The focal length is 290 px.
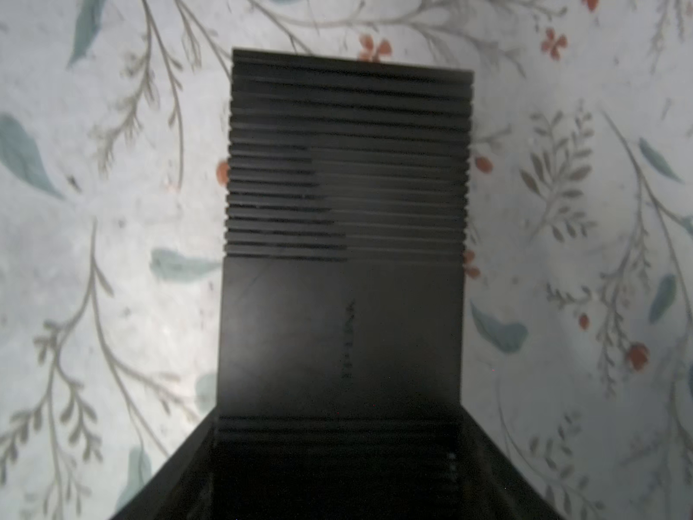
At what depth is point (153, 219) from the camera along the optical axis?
0.322ft

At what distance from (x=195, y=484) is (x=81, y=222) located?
85mm

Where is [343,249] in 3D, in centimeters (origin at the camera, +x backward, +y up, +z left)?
(-7.8, 0.3, 0.1)

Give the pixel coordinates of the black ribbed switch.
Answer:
(342, 225)

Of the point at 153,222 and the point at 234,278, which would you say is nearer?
the point at 234,278

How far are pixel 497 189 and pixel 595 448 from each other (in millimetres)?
112

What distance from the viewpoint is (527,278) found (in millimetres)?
122

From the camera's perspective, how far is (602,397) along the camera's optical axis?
0.13 meters

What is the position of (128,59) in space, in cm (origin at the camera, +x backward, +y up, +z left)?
(-9.5, 6.4, 7.4)

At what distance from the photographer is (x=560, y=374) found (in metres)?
0.12

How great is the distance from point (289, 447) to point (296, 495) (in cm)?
1.1

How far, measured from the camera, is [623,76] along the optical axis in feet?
0.41

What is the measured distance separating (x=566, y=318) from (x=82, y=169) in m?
0.19

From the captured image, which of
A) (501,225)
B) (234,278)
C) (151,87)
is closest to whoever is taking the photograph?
(234,278)

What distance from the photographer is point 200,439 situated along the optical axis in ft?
0.25

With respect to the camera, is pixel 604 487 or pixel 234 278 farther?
pixel 604 487

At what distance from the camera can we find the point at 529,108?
0.12 metres

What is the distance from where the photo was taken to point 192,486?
0.07m
